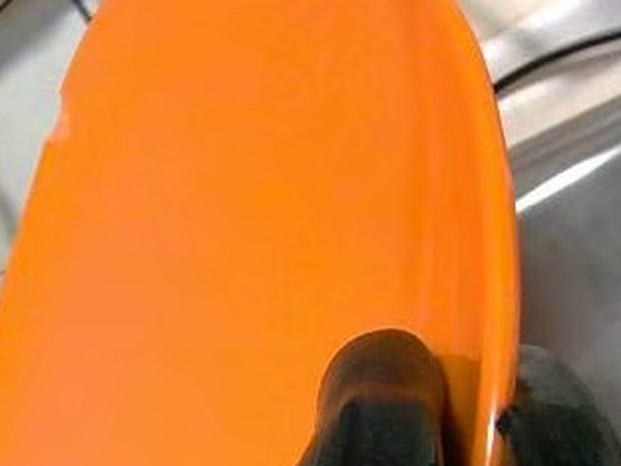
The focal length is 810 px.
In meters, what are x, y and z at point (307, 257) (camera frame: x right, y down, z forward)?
(0.000, 0.004, 0.140)

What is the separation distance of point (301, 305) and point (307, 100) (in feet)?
0.122

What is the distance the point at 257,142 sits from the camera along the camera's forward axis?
0.517 ft

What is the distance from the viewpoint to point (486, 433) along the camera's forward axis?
0.074m

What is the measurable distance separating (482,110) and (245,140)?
78mm

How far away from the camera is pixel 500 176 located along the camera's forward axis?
0.279ft

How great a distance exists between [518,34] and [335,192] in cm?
29.3

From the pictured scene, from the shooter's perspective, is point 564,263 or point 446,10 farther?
point 564,263

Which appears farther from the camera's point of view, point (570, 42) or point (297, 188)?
point (570, 42)

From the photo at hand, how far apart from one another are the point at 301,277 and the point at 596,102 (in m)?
0.239

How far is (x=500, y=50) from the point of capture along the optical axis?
40.2 centimetres

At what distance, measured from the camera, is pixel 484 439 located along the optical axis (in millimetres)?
74

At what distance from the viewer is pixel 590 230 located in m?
0.313

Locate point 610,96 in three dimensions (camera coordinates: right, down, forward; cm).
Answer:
(12.7, -5.8, 33.2)

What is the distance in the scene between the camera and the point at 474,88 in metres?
0.093

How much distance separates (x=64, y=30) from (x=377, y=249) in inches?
15.55

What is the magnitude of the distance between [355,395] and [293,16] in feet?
0.304

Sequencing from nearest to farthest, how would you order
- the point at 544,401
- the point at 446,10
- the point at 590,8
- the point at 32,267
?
the point at 544,401 < the point at 446,10 < the point at 32,267 < the point at 590,8

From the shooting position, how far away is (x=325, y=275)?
0.443 feet

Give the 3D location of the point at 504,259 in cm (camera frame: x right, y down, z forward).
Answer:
(2.0, 0.3, 8.1)

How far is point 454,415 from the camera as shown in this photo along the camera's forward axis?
0.079 meters

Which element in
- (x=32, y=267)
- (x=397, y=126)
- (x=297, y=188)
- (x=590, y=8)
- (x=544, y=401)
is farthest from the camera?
(x=590, y=8)

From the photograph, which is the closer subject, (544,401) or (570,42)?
(544,401)
